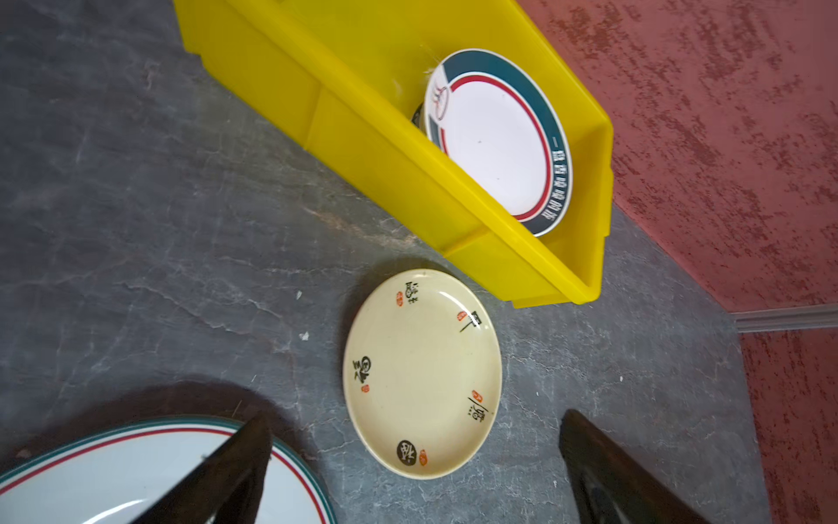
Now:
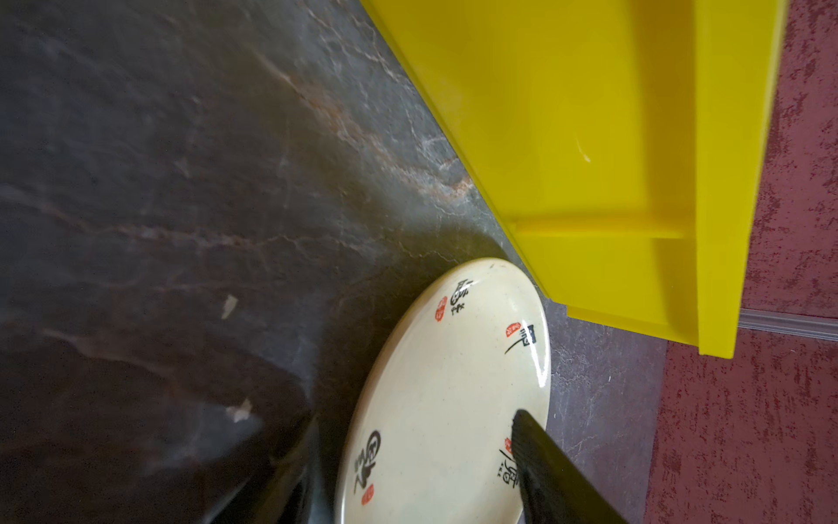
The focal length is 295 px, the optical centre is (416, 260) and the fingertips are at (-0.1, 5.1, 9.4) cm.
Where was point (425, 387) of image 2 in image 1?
[396, 342]
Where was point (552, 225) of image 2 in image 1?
[456, 245]
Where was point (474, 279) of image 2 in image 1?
[417, 282]
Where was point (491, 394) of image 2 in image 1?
[453, 358]
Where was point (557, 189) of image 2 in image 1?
[450, 223]
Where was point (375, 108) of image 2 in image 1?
[352, 213]
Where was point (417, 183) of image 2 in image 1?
[379, 240]
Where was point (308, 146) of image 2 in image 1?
[325, 234]
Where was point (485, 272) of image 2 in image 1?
[421, 277]
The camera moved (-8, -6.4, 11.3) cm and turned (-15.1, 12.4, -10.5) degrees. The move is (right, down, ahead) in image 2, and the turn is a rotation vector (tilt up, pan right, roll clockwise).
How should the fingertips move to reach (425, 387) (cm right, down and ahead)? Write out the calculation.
Match in image 1: (396, 342)
Lens distortion: small
With the camera's turn undone = (396, 342) rotated by (15.1, -12.4, 10.5) degrees = (324, 253)
Disparity in y = 253 - 387 = -134 px
Pixels from centre = 253 - 260 = -7 px
Depth = (focal length * move down - pixels from centre * move ahead) / disparity = (295 * (-6.4) - (-7) * 11.3) / (-134) = (-1888 - (-79.1)) / (-134) = -1808.9 / (-134) = 13.5 cm
Right of the camera: about 0.4 cm
Down from the camera: about 5.4 cm
From the fingertips = (right, down, depth) - fingertips = (0.4, 5.4, 13.5) - (-0.1, 5.1, 9.4) = (0.5, 0.3, 4.1) cm
Would closing now pinch that exact spot? no
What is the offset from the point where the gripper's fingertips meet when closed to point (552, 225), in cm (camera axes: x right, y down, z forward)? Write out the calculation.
Match in image 1: (456, 245)
Lens distortion: small
With the camera's turn undone = (456, 245) rotated by (15.1, -12.4, 10.5) degrees = (402, 167)
Disparity in x = 402 - 552 = -150 px
Pixels from centre = 402 - 416 = -14 px
Depth = (focal length * move right - pixels from centre * move ahead) / disparity = (295 * (-8) - (-14) * 11.3) / (-150) = (-2360 - (-158.2)) / (-150) = -2201.8 / (-150) = 14.7 cm
Right of the camera = (x - centre x) * depth / focal length = (552 - 416) * 14.7 / 295 = 6.8 cm
Down from the camera = (y - centre y) * depth / focal length = (225 - 260) * 14.7 / 295 = -1.7 cm
From the fingertips = (right, down, depth) - fingertips = (6.8, -1.7, 14.7) - (-0.1, 5.1, 9.4) = (6.9, -6.8, 5.3) cm
Would closing now pinch that exact spot? no
